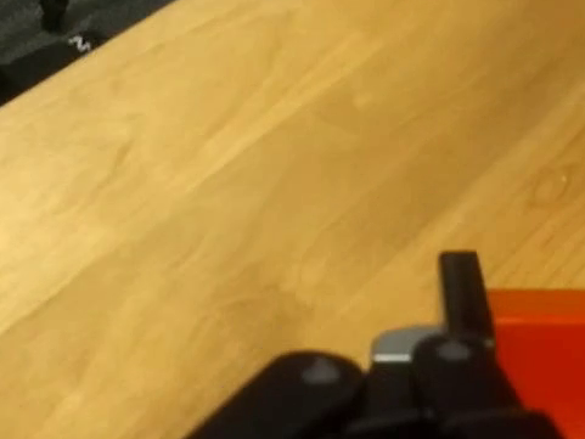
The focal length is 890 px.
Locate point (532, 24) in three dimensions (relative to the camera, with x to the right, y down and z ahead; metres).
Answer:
(0.123, -0.100, 0.447)

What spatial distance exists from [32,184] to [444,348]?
263 mm

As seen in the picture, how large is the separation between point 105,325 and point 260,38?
0.145m

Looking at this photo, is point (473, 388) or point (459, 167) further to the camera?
point (459, 167)

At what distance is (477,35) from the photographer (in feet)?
1.427

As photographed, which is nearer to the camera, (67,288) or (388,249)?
(67,288)

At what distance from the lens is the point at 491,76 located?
1.409 feet

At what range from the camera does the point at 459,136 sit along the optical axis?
1.355 feet

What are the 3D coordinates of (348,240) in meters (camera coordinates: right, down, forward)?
(0.024, 0.009, 0.381)

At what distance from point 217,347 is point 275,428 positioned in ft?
0.811

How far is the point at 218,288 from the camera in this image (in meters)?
0.360

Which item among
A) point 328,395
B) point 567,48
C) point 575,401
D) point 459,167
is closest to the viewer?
point 328,395

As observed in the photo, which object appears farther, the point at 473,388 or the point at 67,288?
the point at 67,288

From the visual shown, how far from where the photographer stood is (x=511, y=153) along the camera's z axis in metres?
0.417

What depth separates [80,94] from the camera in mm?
374

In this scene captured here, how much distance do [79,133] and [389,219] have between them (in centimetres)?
13.3

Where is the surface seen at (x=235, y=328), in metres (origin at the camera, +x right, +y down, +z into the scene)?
(-0.022, 0.043, 0.357)

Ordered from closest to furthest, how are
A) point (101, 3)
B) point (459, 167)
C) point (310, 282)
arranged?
1. point (310, 282)
2. point (459, 167)
3. point (101, 3)

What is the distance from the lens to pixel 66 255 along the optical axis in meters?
0.350

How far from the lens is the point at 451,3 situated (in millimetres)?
438

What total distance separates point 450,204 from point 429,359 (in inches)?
11.13

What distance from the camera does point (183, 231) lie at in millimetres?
365

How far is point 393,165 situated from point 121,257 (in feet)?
0.410
